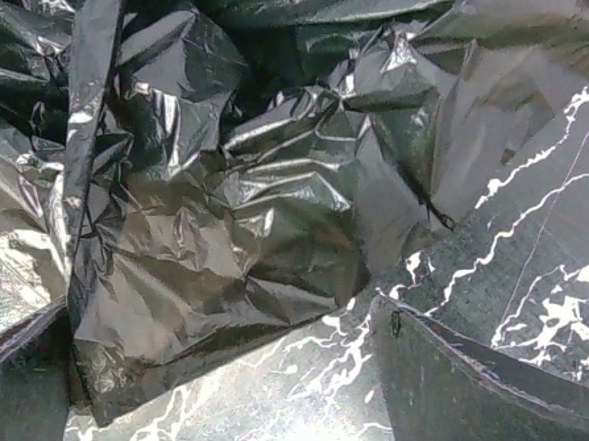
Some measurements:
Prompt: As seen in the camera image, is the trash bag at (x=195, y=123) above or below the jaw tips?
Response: In the camera image, the trash bag at (x=195, y=123) is above the jaw tips.

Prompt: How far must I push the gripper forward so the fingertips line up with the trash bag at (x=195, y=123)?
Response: Around 2.4 cm to go.

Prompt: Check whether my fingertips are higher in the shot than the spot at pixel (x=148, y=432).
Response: Yes.

